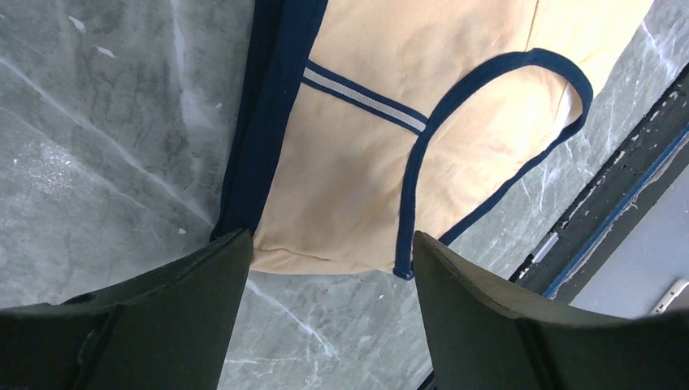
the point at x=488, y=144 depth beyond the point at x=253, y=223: 5.2 cm
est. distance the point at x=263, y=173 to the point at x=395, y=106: 6.5 cm
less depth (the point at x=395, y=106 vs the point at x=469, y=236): the point at x=395, y=106
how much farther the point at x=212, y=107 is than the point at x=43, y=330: 7.6 cm
